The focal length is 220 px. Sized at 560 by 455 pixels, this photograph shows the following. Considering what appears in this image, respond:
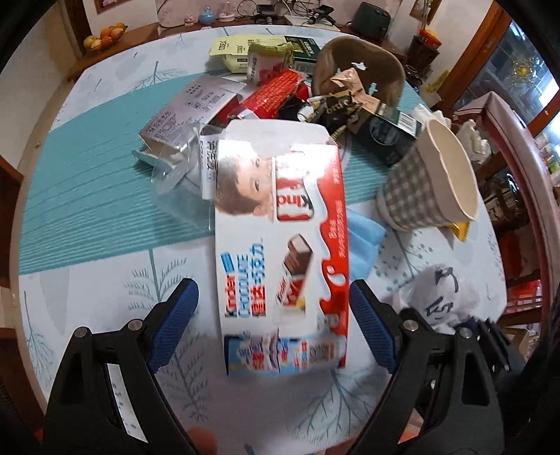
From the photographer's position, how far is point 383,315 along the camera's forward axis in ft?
0.270

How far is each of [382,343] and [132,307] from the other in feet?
0.534

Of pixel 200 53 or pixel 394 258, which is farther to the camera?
pixel 200 53

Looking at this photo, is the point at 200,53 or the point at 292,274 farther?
the point at 200,53

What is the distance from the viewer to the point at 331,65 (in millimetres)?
179

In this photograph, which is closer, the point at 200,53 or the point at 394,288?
the point at 394,288

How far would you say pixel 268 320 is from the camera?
0.125 m

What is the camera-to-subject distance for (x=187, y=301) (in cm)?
10.3

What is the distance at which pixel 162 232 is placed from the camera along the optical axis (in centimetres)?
15.0

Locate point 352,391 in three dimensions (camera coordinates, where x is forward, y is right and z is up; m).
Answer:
(0.121, 0.059, -0.131)

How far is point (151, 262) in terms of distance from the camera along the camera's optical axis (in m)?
0.141

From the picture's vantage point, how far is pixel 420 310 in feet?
0.384

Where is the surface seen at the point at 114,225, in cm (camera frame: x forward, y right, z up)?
(14.7, -13.7, -0.3)

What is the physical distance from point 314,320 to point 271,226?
0.067m

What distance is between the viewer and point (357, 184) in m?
0.185

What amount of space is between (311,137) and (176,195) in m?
0.115

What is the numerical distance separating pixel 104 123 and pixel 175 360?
274 mm

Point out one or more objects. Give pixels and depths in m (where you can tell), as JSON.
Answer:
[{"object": "clear plastic shell", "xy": [181, 168]}, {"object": "blue mask", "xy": [362, 241], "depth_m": 0.155}, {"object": "checked paper cup", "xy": [427, 179], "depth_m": 0.124}, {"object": "chocolate box", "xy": [280, 238], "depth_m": 0.133}, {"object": "table", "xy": [87, 210]}]
